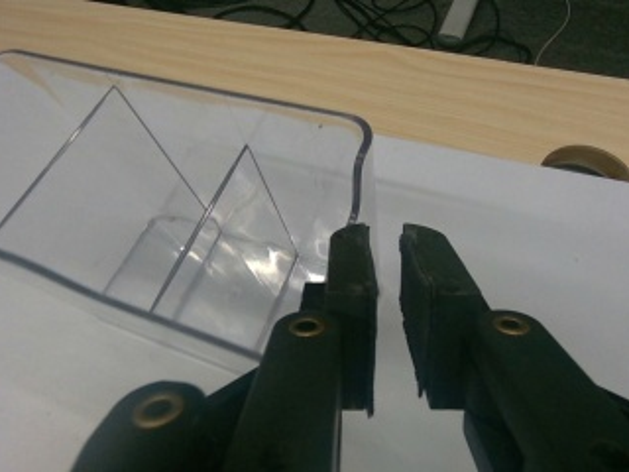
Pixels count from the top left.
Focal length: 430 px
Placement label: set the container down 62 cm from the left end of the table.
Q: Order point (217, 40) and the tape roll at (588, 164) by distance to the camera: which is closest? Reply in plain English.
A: The tape roll at (588, 164) is closest.
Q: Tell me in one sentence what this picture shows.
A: It shows a close view of a black gripper next to a transparent divided container on a white and light wood tabletop.
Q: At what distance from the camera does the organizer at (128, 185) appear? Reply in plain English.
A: Roughly 9.6 in.
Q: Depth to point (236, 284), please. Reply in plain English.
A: Point (236, 284) sits about 8.0 in away.
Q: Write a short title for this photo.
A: Gripper beside a clear divided container
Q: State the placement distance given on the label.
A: The label gives a placement distance of 62 cm.
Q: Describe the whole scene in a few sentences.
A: A dark two-fingered gripper reaches over a white surface beside a clear plastic container with slanted dividers. A brown, round object that looks like a roll of tape sits at the right, near a strip of light wood. Dark cables lie in the background at the top.
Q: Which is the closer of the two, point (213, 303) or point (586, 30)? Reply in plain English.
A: Point (213, 303), I think.
